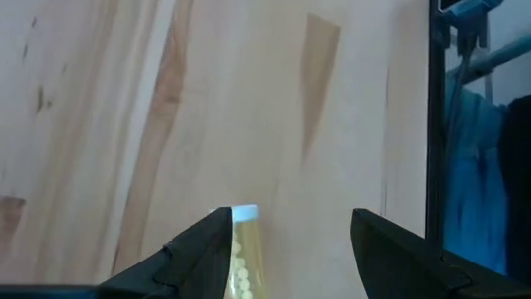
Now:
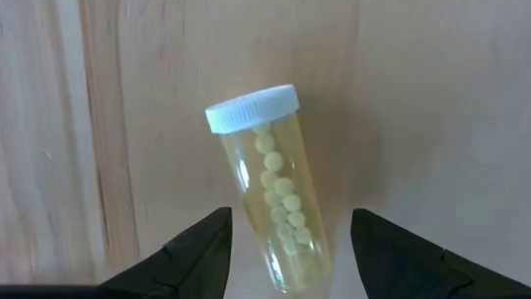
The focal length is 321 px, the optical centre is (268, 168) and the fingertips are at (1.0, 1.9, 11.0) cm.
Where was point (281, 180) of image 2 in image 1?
[238, 259]
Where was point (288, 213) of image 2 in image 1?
[239, 280]
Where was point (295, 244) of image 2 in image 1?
out of view
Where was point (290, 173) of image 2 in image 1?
[244, 255]
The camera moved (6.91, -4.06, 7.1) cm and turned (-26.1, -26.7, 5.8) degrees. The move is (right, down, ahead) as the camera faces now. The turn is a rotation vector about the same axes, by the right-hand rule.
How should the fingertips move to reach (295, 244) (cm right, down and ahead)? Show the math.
Same point in image 1: out of view, so can't triangulate
Estimated depth ~ 10.9 cm
Right of the camera = (x - centre x) * depth / focal length = (295 - 268) * 10.9 / 321 = 0.9 cm
Down from the camera = (y - centre y) * depth / focal length = (244 - 168) * 10.9 / 321 = 2.6 cm
From the fingertips = (right, down, depth) - fingertips = (0.9, 2.6, 10.9) - (1.0, 1.9, 11.0) = (-0.1, 0.7, -0.1) cm
If I closed now, would that point be between the fingertips? yes
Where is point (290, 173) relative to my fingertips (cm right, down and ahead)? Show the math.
Same point in image 1: (244, 255)
Lens distortion: small
Corrected for the turn = (244, 255) rotated by (26.1, 26.7, -5.8) degrees = (404, 98)
Shift in x = 404 - 290 = 114 px
Pixels from centre = 404 - 268 = 136 px
Depth = (focal length * move right - pixels from centre * move ahead) / shift = (321 * 6.91 - 136 * 7.1) / 114 = (2218.11 - 965.6) / 114 = 1252.51 / 114 = 11.0 cm
Right of the camera = (x - centre x) * depth / focal length = (290 - 268) * 11.0 / 321 = 0.8 cm
Down from the camera = (y - centre y) * depth / focal length = (173 - 168) * 11.0 / 321 = 0.2 cm
From the fingertips = (right, down, depth) - fingertips = (0.8, 0.2, 11.0) - (1.0, 1.9, 11.0) = (-0.2, -1.7, 0.0) cm
If I closed now, would that point be between the fingertips? maybe
